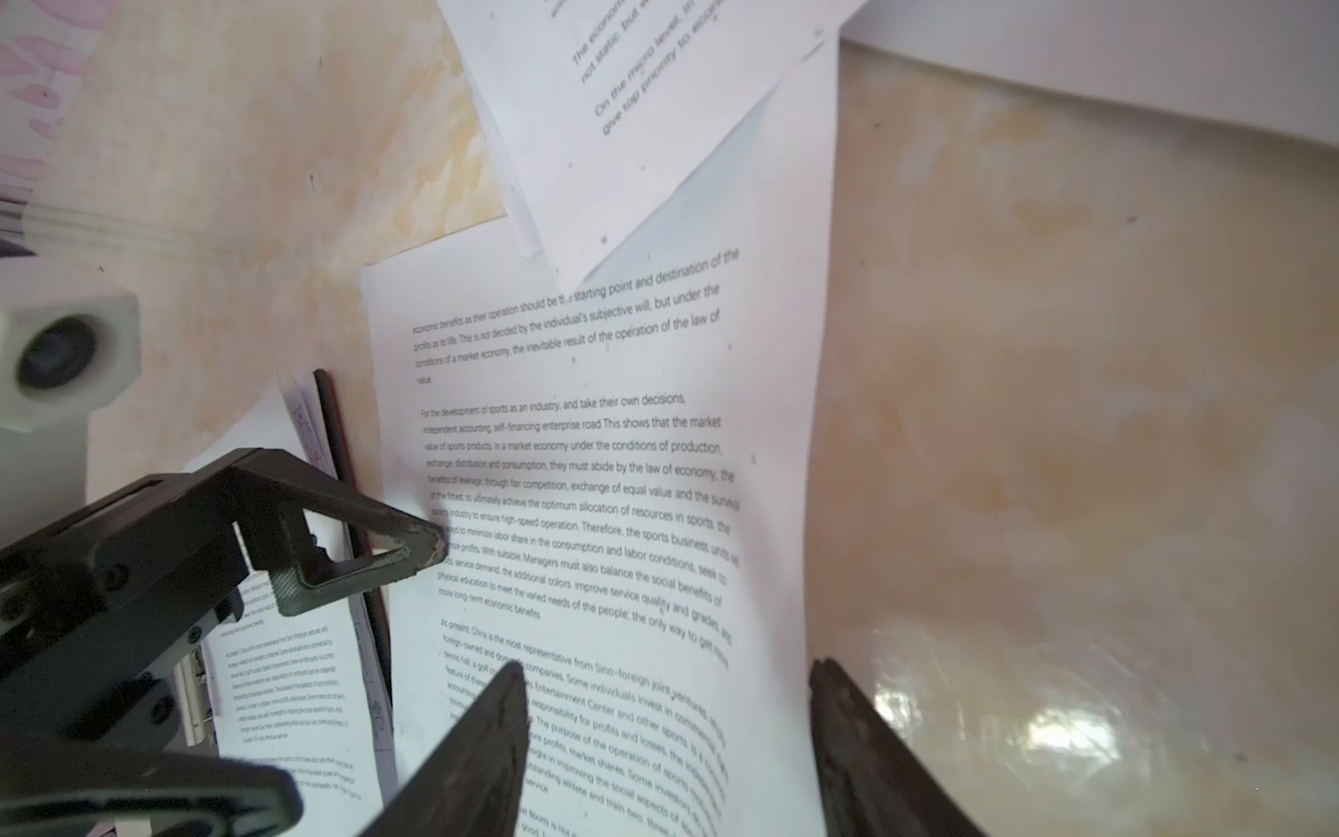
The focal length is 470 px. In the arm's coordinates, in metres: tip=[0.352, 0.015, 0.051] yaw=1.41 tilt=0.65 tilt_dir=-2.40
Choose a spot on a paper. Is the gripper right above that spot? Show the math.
Paper: pixel (597, 423)
Spot straight below the gripper: (735, 605)
Offset right in the image ~ -0.046 m
Offset up in the image ~ 0.045 m
Image right, in the arm's axes = (cos(yaw), sin(yaw)) = (cos(1.41), sin(1.41)) = (0.160, 0.987)
Image up, in the arm's axes = (-sin(yaw), cos(yaw)) = (-0.987, 0.160)
Move = offset right * image right + offset up * image up = -0.046 * (0.160, 0.987) + 0.045 * (-0.987, 0.160) = (-0.052, -0.038) m
Goal = tip + move = (0.352, 0.015) + (-0.052, -0.038) = (0.300, -0.023) m
Length of the move = sqrt((-0.052)**2 + (-0.038)**2) = 0.064 m
Lined up (within 0.02 m)? 0.064 >= 0.02, so no
